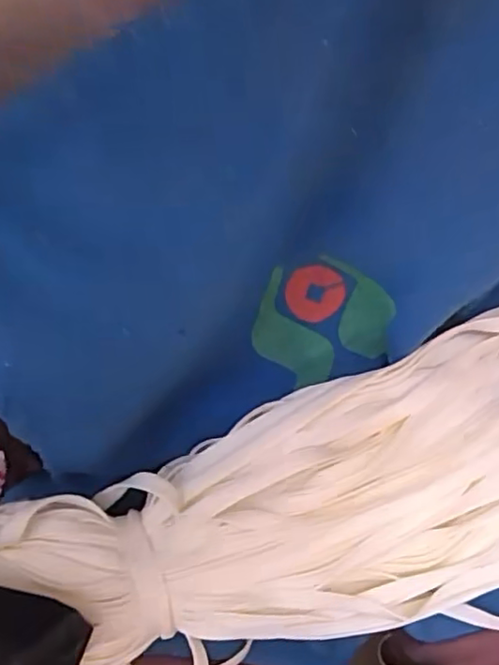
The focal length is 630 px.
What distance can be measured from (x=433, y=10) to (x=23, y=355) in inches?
6.08

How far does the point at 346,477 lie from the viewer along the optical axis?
0.842 ft

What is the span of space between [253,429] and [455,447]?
8.9 cm

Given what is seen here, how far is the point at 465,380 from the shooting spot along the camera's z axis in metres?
0.273

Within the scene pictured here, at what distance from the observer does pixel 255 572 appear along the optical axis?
0.820ft

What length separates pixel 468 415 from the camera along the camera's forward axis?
0.266 metres

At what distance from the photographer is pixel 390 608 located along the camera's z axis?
26.4cm

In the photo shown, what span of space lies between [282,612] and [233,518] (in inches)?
1.86

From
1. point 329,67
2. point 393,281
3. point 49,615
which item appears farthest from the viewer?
point 393,281

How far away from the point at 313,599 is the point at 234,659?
0.064m

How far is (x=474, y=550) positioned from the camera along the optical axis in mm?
264

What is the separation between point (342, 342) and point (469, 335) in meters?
0.063

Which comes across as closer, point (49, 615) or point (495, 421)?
point (49, 615)

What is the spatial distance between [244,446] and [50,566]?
91 mm

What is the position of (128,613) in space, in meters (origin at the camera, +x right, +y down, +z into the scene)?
(-0.048, 0.114, 0.245)

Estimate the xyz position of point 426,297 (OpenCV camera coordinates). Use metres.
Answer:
(0.073, -0.013, 0.256)

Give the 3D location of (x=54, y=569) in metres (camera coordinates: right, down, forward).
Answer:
(-0.078, 0.097, 0.254)

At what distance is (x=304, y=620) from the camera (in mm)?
254

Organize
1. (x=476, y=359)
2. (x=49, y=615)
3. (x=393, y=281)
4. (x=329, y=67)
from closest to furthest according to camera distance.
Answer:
(x=329, y=67)
(x=49, y=615)
(x=393, y=281)
(x=476, y=359)

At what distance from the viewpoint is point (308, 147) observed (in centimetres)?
20.7

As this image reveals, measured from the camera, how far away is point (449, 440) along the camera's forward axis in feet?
0.863

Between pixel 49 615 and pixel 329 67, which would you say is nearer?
pixel 329 67
